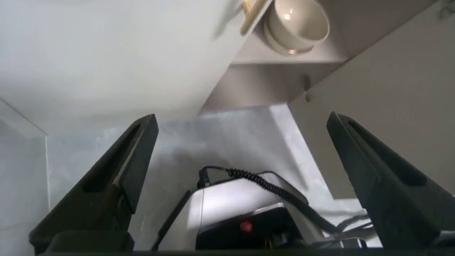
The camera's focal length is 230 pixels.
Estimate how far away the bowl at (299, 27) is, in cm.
52.8
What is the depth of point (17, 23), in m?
0.21
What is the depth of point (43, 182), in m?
0.59
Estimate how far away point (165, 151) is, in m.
0.77
